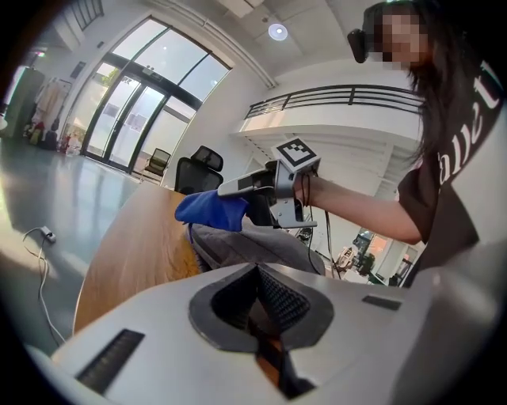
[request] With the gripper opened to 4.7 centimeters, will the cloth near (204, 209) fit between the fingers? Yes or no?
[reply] no
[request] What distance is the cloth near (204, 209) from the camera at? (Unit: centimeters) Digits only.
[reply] 22.0
